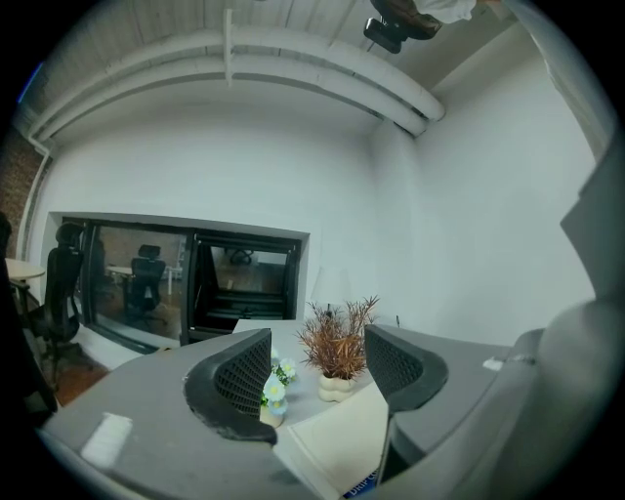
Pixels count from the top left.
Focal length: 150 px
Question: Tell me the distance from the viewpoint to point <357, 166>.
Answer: Approximately 120.9 centimeters.

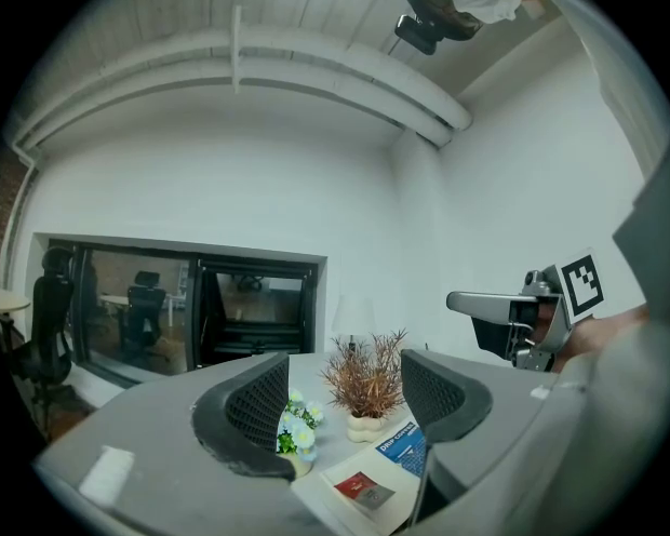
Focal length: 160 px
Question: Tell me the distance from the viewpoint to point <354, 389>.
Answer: Approximately 26.9 centimeters.

